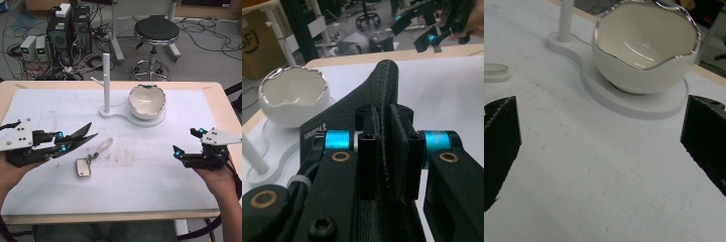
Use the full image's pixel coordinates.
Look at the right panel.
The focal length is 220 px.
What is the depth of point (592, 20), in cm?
50.6
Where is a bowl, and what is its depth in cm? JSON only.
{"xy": [644, 47], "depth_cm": 33.0}
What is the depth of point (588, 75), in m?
0.321
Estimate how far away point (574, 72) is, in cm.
34.4
